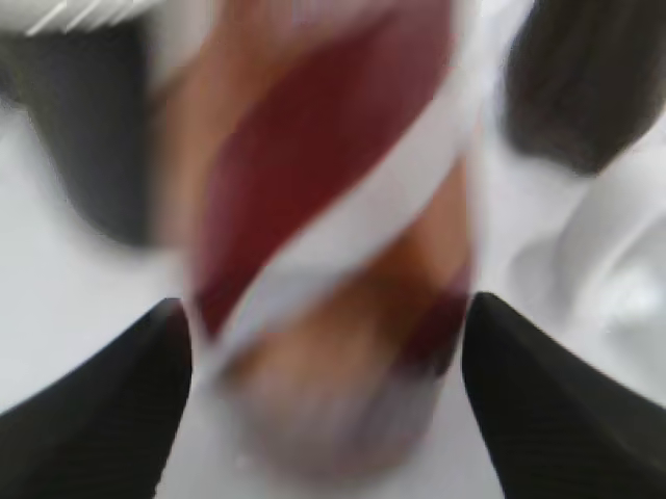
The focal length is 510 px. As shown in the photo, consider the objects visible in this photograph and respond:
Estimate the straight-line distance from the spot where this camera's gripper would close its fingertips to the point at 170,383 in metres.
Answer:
0.037

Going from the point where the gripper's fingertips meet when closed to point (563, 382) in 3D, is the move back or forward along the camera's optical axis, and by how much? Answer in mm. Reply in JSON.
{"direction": "back", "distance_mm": 39}

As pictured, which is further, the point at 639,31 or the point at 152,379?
the point at 639,31

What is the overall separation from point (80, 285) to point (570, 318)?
14.9 cm

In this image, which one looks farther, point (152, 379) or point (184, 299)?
point (184, 299)

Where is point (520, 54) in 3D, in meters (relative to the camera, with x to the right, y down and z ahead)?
(0.063, -0.060, 0.175)

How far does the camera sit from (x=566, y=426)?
0.076m

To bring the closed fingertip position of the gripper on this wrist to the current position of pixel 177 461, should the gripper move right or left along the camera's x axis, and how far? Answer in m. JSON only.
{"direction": "left", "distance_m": 0.038}

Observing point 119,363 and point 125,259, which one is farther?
point 125,259

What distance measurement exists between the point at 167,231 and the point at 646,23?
157mm

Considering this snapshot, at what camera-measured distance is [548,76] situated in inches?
6.69

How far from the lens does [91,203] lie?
0.151 meters

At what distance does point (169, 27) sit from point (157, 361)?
0.073 meters

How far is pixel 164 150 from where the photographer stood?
0.450ft

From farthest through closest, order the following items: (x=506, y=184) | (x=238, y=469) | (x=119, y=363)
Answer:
(x=506, y=184)
(x=238, y=469)
(x=119, y=363)

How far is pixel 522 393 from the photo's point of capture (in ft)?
0.299

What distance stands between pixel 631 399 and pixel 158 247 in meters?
0.137

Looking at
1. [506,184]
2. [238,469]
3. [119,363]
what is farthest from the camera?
[506,184]

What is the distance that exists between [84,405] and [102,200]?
0.085m

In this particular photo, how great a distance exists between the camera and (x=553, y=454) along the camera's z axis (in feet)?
0.263

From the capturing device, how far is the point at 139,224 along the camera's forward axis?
6.14 inches

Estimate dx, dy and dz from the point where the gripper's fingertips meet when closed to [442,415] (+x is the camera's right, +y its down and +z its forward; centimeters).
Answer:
(2.9, 2.3, 1.3)

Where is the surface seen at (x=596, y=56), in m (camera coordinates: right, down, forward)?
(0.081, -0.054, 0.159)

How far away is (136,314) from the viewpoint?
0.506 feet

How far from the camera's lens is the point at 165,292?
0.159 metres

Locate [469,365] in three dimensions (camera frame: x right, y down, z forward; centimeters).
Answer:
(3.1, 3.1, 11.7)
